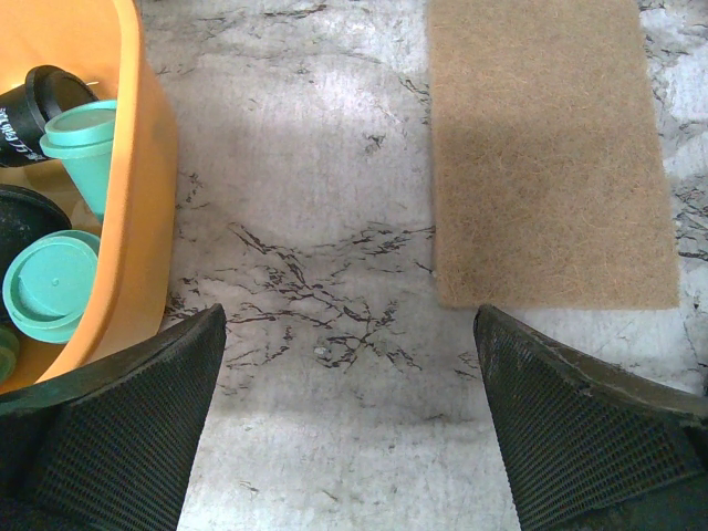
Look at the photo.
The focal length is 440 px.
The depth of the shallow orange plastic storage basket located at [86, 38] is 6.8 in.
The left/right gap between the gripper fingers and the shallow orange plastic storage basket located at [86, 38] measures 4.1 in left.
